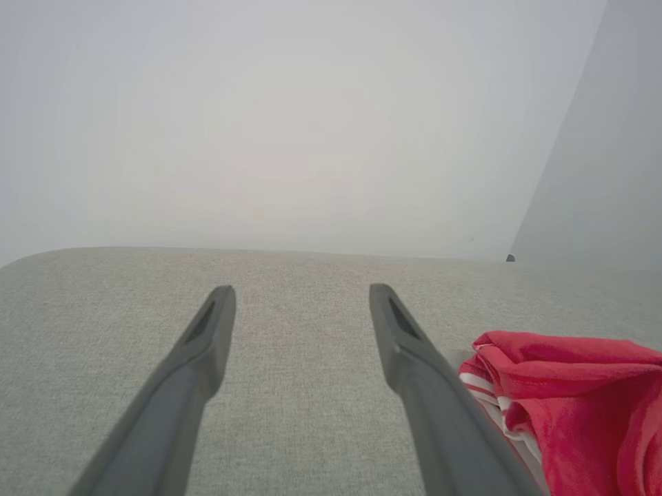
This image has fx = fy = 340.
sensor-to-surface at 372,113 distance:
59 cm
the surface at 507,306 camera depth:
38 cm
farther from viewpoint the surface at 382,471 vs the surface at 301,18:
the surface at 301,18
the surface at 365,113 z-depth:
59 cm
depth reading for the surface at 562,282:
47 cm
the surface at 73,116 depth estimate:
51 cm
